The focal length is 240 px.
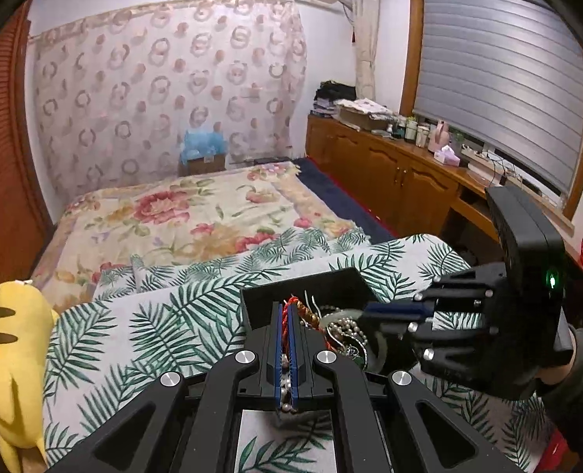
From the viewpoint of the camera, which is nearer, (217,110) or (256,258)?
(256,258)

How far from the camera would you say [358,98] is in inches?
71.85

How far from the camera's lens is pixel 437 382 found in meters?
0.193

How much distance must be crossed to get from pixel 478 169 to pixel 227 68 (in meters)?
1.974

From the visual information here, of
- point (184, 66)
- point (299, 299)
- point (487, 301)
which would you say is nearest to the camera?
point (487, 301)

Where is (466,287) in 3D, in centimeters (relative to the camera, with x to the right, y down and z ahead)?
(14.6, 3.9, 15.8)

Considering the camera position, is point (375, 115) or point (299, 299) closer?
point (299, 299)

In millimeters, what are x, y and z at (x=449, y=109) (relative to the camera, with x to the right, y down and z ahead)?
(1164, -954, 1313)

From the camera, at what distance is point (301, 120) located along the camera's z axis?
2.089 metres

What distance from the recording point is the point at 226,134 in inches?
72.89

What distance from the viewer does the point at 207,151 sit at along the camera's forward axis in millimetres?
1732

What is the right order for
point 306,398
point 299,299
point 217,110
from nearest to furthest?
point 306,398, point 299,299, point 217,110

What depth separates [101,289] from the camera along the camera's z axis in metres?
0.540

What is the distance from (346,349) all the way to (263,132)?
204.7 centimetres

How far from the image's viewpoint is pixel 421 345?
0.133 meters

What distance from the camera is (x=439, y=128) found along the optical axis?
1.239m

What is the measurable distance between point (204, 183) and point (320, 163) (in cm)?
124.3

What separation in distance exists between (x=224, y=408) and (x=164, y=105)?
2015mm

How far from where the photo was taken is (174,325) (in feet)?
0.768

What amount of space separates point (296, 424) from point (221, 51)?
6.974 ft

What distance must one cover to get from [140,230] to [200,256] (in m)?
0.337

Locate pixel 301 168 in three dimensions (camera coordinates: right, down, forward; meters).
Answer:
(0.058, -0.406, 1.402)

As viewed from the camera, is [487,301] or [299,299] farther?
[299,299]
